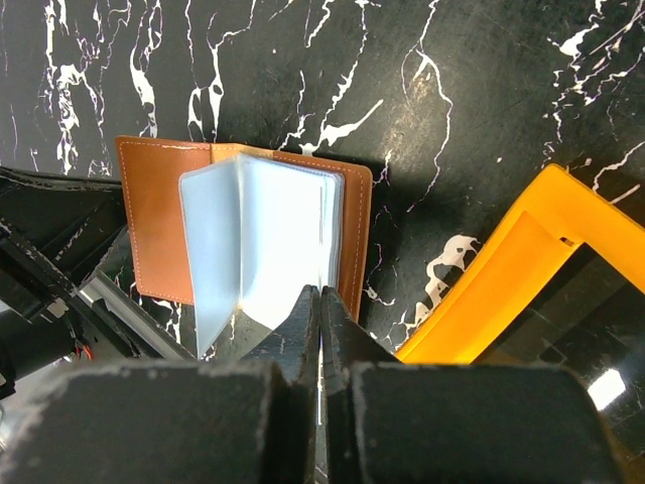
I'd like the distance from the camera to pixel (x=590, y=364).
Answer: 15.3 cm.
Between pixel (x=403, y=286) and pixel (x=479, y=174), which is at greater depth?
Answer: Pixel (x=403, y=286).
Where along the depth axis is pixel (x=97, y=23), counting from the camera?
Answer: 25.0 cm.
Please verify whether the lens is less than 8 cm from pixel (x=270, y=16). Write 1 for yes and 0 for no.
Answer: 0
